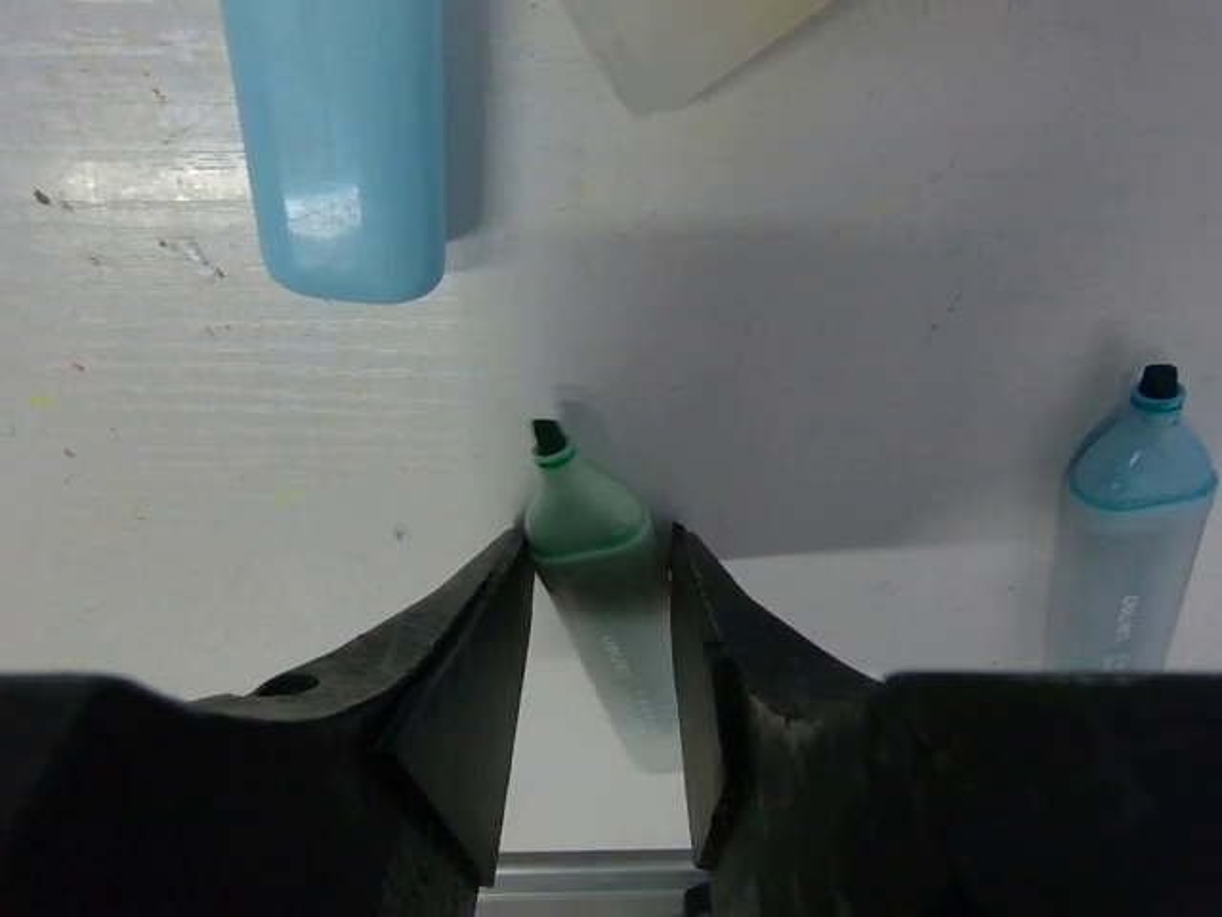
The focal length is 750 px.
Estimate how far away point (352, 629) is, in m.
0.17
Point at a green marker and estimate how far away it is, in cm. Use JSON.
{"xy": [592, 526], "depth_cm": 13.5}
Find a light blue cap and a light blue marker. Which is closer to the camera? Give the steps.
Light blue cap: at (344, 134), depth ≈ 8.8 cm
Light blue marker: at (1127, 535), depth ≈ 13.5 cm
Comparison: 8.8 < 13.5
Answer: light blue cap
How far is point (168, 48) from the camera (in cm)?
9.5
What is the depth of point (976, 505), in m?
0.14
